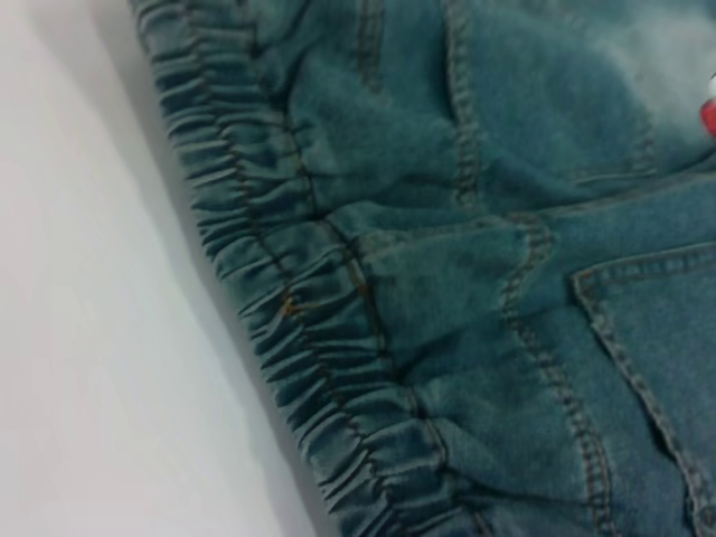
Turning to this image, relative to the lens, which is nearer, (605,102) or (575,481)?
(575,481)

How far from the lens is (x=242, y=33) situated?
9.83 inches

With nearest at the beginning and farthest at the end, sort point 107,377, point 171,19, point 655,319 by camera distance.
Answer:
point 107,377 → point 171,19 → point 655,319

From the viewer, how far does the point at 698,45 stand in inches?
16.08

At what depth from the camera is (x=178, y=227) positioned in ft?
0.744

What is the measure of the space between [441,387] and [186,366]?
8.6 cm

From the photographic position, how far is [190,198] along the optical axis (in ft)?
0.755

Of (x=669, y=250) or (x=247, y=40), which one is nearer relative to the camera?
(x=247, y=40)

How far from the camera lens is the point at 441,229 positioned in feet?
0.821

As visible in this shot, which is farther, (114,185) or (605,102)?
(605,102)

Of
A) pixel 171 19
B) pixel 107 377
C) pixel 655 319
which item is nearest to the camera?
pixel 107 377

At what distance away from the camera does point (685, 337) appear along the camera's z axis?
0.974ft

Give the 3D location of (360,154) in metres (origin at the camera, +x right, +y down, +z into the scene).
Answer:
(0.004, -0.043, 0.249)

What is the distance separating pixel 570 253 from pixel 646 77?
0.151 m

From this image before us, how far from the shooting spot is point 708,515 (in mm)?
261

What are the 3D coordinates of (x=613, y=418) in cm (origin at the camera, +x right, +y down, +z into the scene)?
(9.9, 5.5, 25.9)

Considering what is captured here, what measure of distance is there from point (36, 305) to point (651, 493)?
8.69 inches

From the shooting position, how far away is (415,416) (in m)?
0.225

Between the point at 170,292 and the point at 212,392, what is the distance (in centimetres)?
3.5

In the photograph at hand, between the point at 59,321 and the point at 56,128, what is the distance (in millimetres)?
67

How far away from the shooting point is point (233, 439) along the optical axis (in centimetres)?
20.6

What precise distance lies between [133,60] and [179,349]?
108mm

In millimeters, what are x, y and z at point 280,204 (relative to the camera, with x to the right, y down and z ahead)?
(-24, -23, 235)
